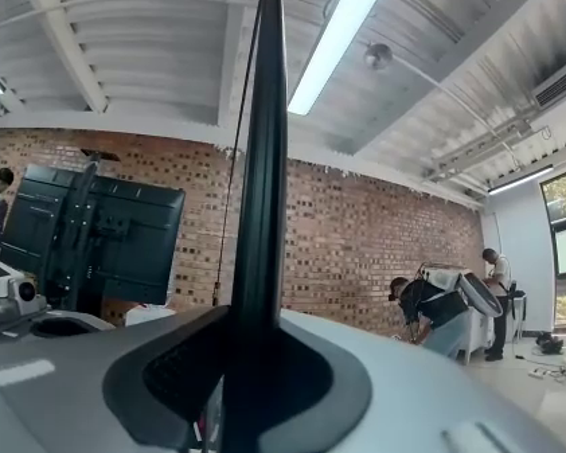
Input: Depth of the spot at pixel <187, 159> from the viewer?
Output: 1.641 metres
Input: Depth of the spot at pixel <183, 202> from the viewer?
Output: 1.076 metres
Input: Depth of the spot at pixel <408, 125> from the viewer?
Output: 1.930 metres
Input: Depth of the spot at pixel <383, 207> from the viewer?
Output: 2.324 metres
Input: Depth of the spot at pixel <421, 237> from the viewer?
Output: 2.478 metres
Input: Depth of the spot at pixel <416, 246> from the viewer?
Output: 2.409 metres
